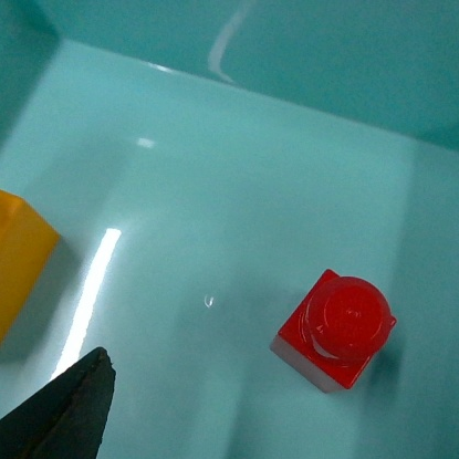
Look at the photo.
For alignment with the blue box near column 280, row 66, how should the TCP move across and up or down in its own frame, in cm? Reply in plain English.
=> To line the gripper up with the blue box near column 280, row 66 in its own frame, it should move 0.1 cm to the right and 5.2 cm up.
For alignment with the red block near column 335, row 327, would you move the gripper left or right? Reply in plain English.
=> To bring the tool in line with the red block near column 335, row 327, nudge it right.
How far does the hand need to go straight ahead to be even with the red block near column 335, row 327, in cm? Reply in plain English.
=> For the fingertips to be even with the red block near column 335, row 327, the arm must advance 2.7 cm.
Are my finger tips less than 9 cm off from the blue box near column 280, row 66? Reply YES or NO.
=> NO
